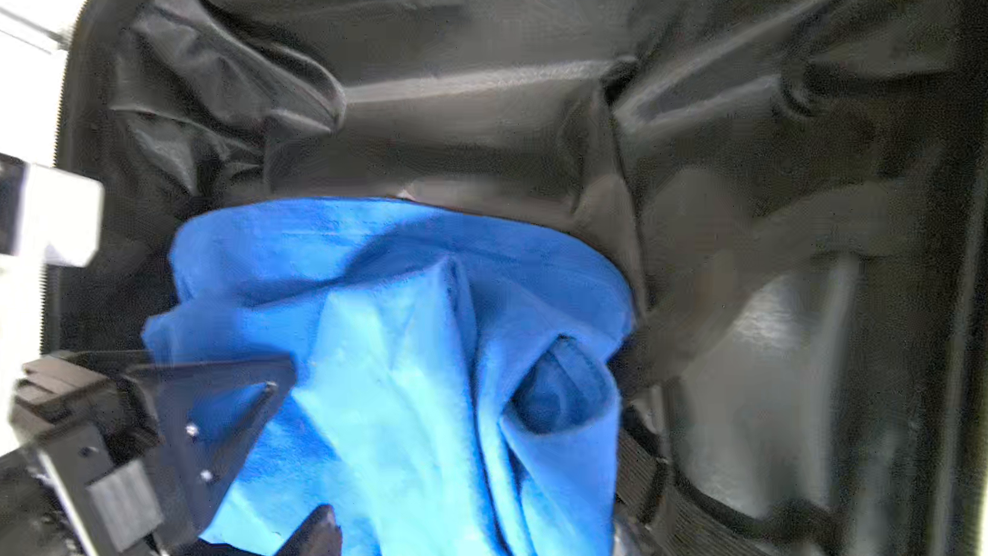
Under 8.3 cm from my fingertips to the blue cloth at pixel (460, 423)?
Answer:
yes
